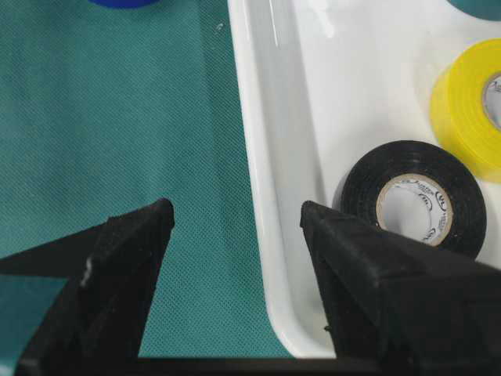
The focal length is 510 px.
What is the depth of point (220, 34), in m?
0.28
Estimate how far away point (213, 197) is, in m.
0.26
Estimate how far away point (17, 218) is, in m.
0.25
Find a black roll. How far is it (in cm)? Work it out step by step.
Pixel: (408, 197)
Endpoints: (352, 168), (485, 212)
Apparent size = sqrt((485 - 352)^2 + (212 - 168)^2) = 140 px
Actual size: about 6.6 cm
Distance = focal length * actual size / apparent size = 510 * 6.6 / 140 = 24.0 cm
